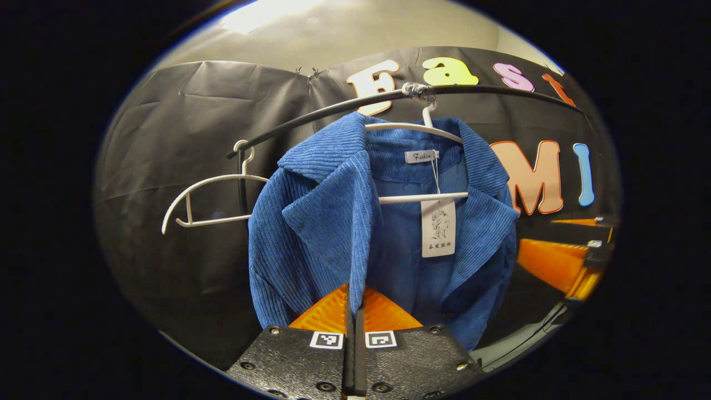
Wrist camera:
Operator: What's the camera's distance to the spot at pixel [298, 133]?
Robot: About 74.5 cm.
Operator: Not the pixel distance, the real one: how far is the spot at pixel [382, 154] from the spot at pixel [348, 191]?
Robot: About 9.1 cm.
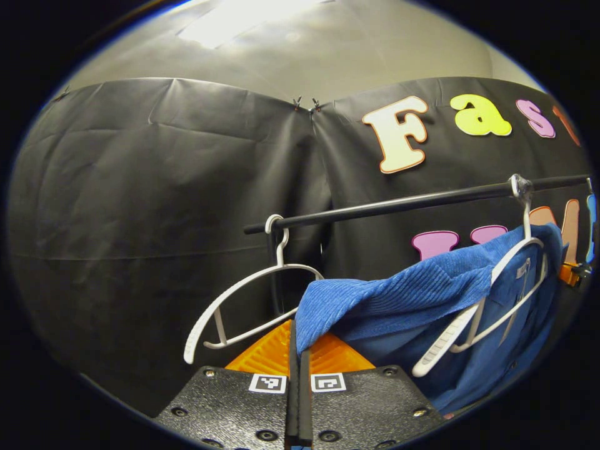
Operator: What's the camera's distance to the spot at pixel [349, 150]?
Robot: About 78.4 cm.
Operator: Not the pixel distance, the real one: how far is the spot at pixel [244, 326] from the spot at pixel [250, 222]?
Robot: About 30.5 cm.
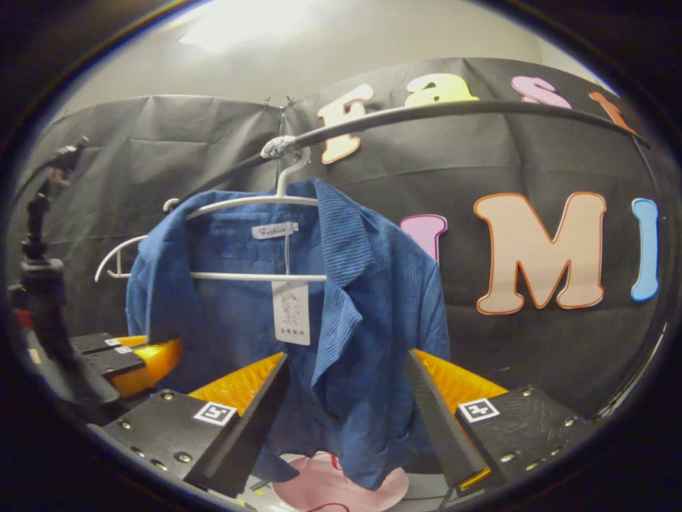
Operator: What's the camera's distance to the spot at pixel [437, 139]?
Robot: About 50.7 cm.
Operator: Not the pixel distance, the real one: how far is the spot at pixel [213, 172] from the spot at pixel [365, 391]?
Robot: About 86.0 cm.
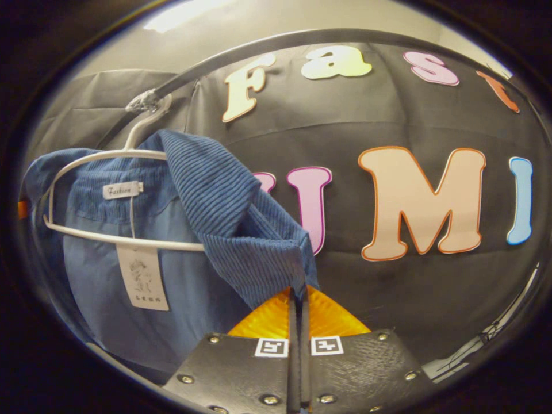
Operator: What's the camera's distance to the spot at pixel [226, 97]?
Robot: About 62.8 cm.
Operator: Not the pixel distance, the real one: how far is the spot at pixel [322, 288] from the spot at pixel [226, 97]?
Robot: About 86.9 cm.
